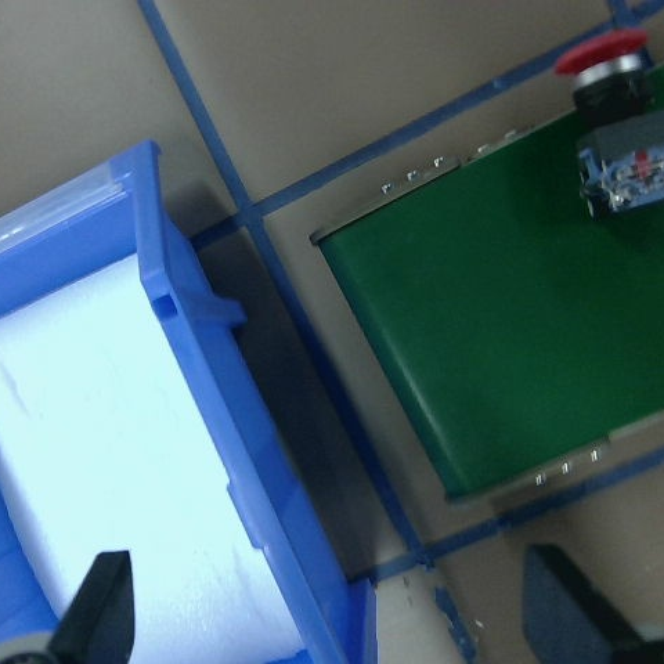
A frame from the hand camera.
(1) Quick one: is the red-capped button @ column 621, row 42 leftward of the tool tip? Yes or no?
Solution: No.
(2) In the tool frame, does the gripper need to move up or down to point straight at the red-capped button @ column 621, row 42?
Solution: Go up.
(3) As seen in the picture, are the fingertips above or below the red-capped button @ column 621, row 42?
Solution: In the picture, the fingertips are below the red-capped button @ column 621, row 42.
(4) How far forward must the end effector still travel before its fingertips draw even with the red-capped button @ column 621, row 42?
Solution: 13.4 cm along the approach axis.
